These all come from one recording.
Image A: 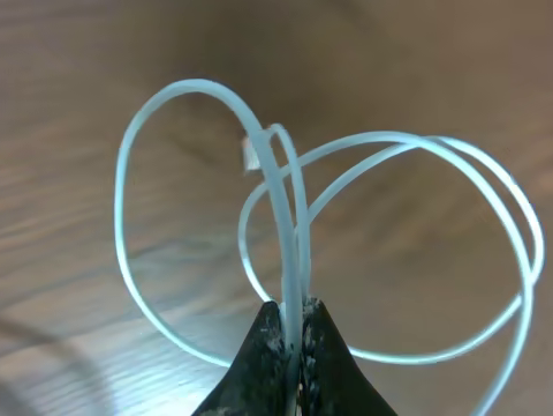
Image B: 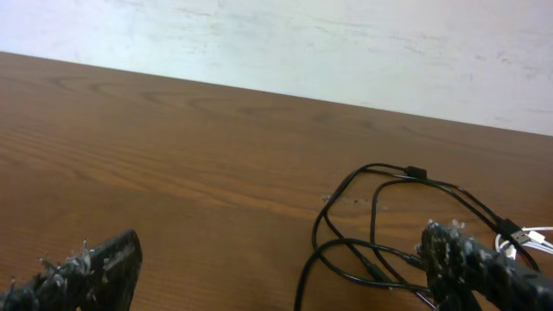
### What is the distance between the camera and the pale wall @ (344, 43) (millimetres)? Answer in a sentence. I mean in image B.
As far as I can tell, the pale wall @ (344, 43) is 538 millimeters from the camera.

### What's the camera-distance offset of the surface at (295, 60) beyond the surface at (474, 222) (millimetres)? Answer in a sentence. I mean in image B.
The range offset of the surface at (295, 60) beyond the surface at (474, 222) is 228 millimeters.

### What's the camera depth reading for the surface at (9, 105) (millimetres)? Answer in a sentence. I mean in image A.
The surface at (9, 105) appears at a camera distance of 207 millimeters.

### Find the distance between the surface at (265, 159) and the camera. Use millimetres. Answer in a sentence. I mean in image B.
The camera is separated from the surface at (265, 159) by 399 millimeters.

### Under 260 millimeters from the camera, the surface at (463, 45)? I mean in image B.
no

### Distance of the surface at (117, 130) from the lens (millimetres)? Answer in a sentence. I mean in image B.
The depth of the surface at (117, 130) is 417 millimeters.

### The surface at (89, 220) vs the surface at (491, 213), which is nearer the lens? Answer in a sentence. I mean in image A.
Of the surface at (491, 213) and the surface at (89, 220), the one nearer the lens is the surface at (89, 220).

